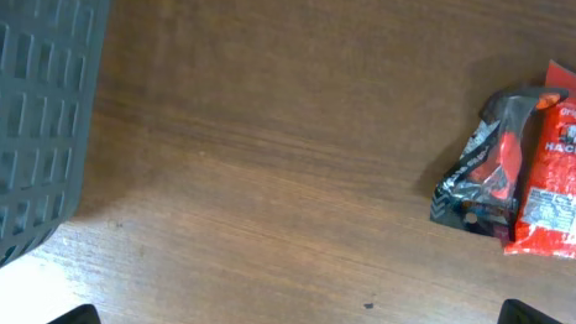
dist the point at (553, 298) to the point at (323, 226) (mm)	219
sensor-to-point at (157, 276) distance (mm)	379
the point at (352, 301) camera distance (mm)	364
